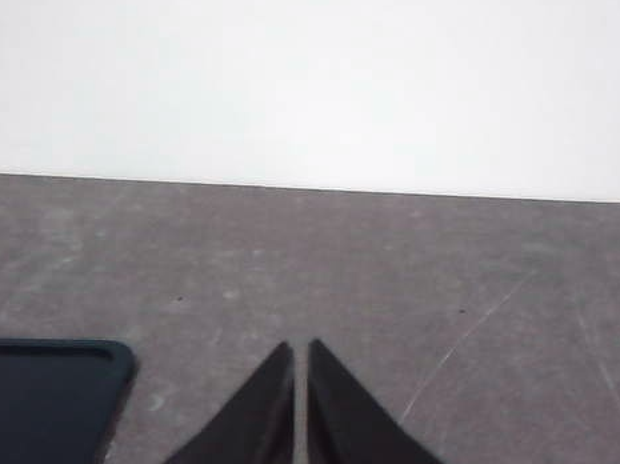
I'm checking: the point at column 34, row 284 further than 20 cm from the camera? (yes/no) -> Yes.
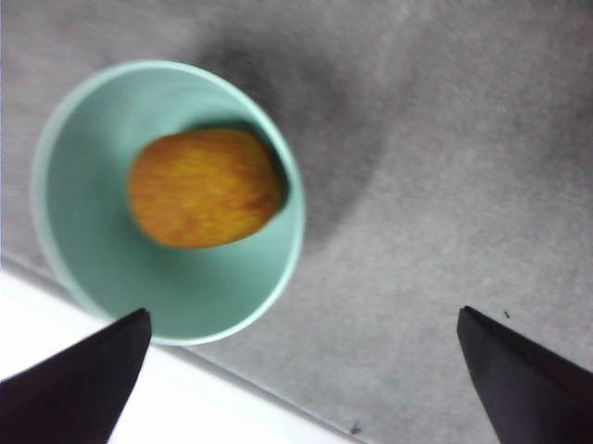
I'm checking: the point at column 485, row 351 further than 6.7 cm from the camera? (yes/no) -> Yes.
